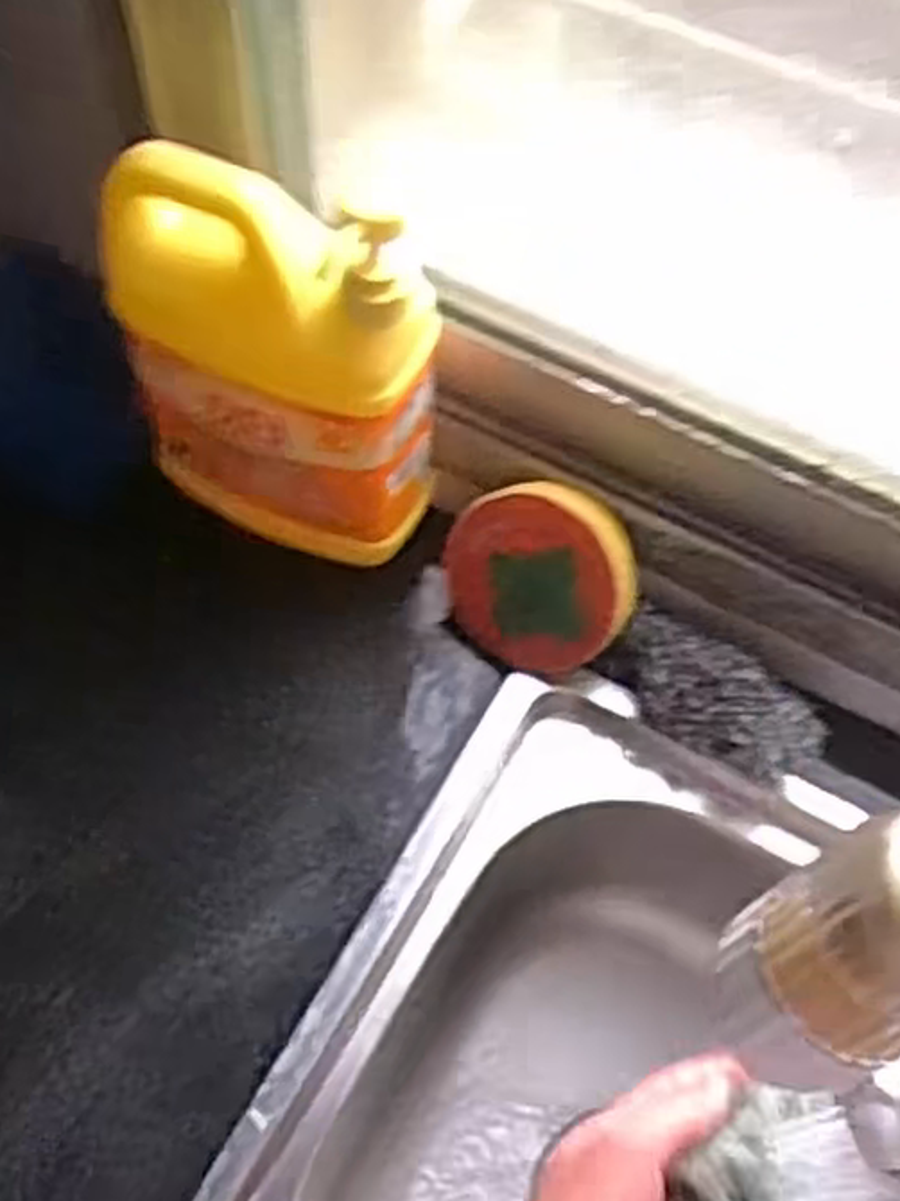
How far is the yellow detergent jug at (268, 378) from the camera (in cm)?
57.8
